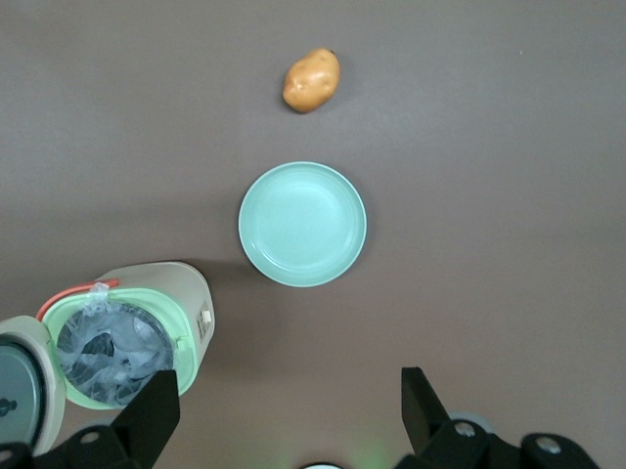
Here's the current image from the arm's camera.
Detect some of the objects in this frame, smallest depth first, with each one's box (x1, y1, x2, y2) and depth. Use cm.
trash bin: [0, 262, 215, 454], 45.9 cm
clear plastic bag: [57, 283, 174, 407], 46.1 cm
brown potato: [283, 48, 340, 112], 52.2 cm
turquoise plate: [239, 162, 367, 287], 61.0 cm

